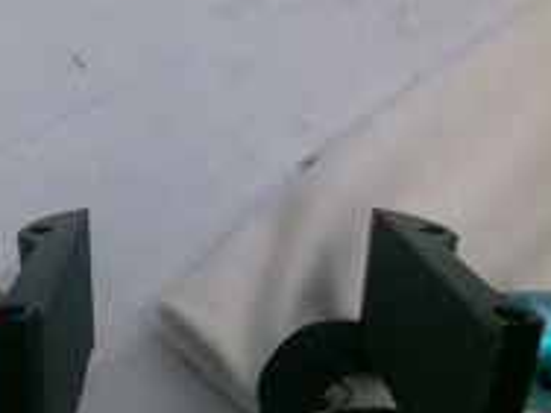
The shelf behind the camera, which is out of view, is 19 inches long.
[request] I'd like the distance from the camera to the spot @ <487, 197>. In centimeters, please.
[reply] 12.8
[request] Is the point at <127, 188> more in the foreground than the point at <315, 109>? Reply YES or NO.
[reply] YES
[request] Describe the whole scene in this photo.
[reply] Two dark gripper jaws reach in from the bottom corners over a pale, slightly marked surface. A cream-coloured cloth lies across the right side, with a curved black object near the bottom. Part of a shiny teal object shows at the right edge.
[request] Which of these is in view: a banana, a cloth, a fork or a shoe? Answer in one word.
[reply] Cloth
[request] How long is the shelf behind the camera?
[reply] 19 inches
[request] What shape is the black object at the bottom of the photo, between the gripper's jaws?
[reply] It is curved, like part of a ring.
